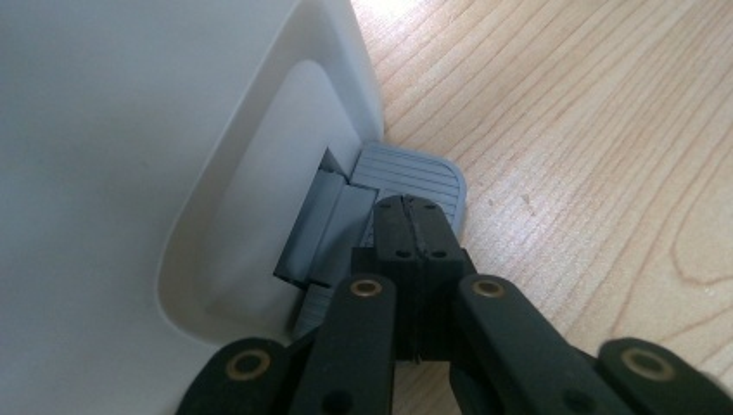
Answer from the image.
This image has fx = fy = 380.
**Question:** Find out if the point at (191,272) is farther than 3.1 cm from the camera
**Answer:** Yes

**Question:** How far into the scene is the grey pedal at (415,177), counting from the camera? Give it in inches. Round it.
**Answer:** 4 in.

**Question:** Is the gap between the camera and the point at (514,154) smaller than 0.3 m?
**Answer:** Yes

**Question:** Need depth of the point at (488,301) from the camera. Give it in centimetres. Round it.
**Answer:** Maybe 7 cm.

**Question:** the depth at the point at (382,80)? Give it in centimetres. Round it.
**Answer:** Approximately 15 cm.

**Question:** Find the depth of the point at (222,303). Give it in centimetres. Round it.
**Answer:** The point at (222,303) sits about 8 cm away.

